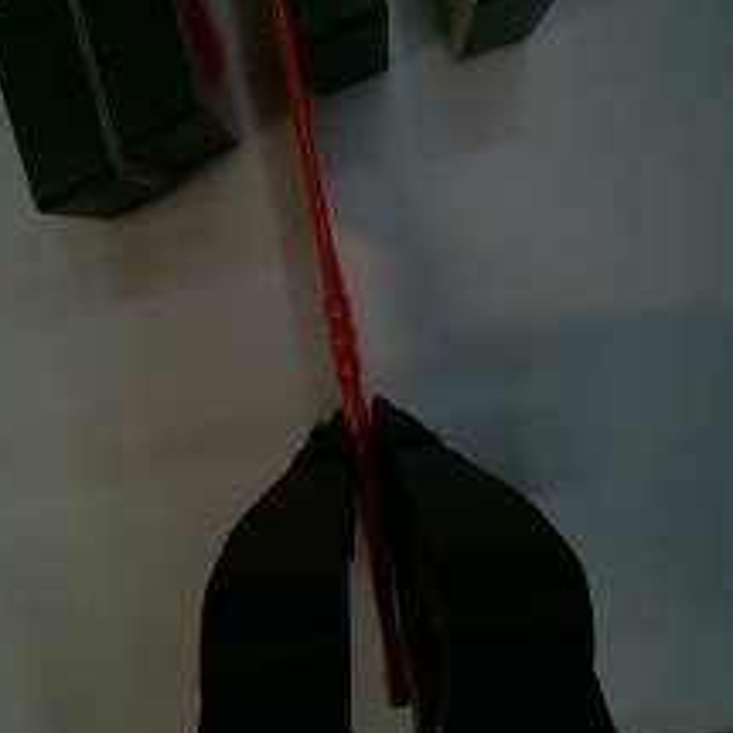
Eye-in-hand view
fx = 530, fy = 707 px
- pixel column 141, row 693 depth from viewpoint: 16.0 cm
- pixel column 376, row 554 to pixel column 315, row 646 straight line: 4.8 cm
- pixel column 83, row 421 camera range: 14.9 cm
